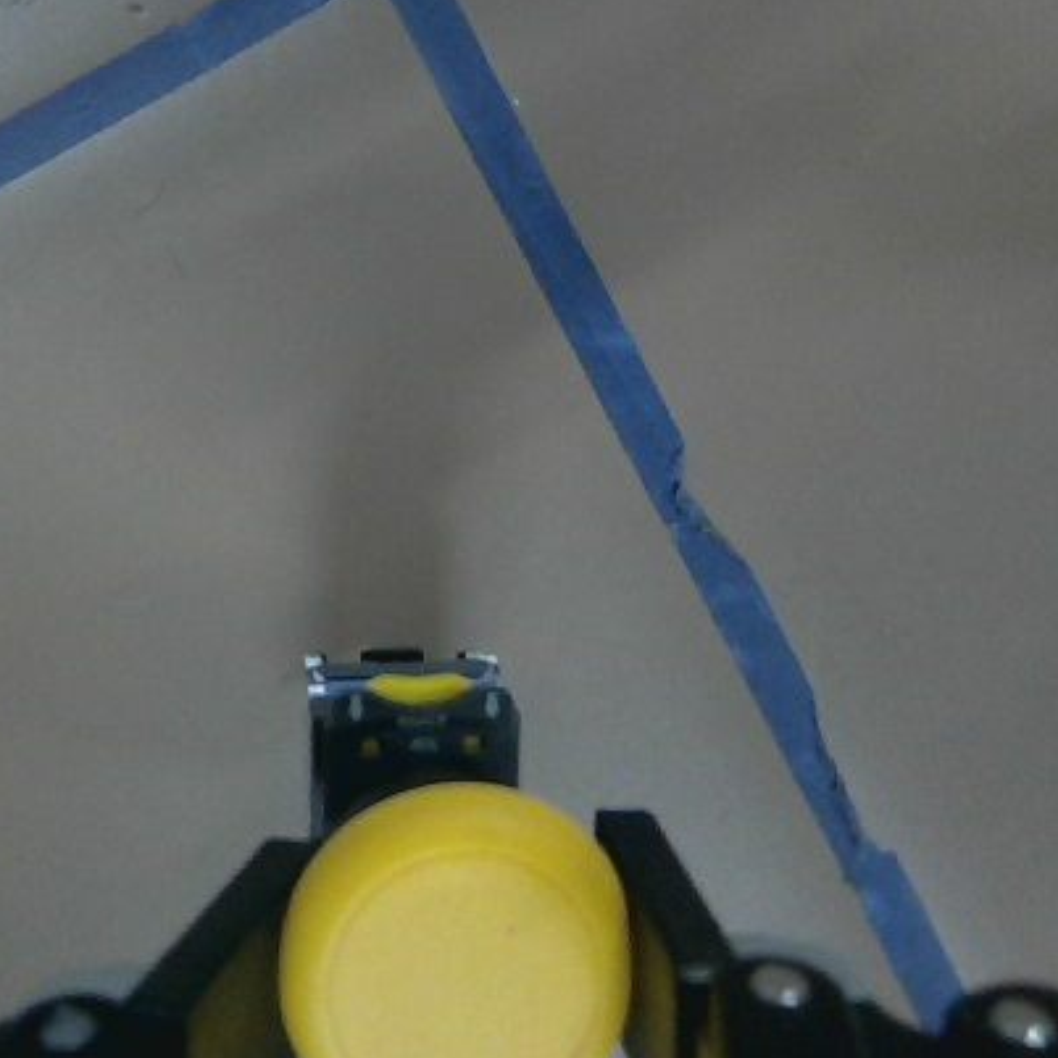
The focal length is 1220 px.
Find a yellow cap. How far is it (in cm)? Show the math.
Pixel: (459, 935)
Endpoints: (285, 930), (627, 930)
Size in the image = 627 - 285 = 342 px
True size ≈ 3.7 cm
Distance = focal length × true size / size in the image = 1220 × 3.7 / 342 = 13.2 cm
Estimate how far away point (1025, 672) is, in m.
0.215
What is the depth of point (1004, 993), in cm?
10.8
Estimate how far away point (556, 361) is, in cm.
21.7
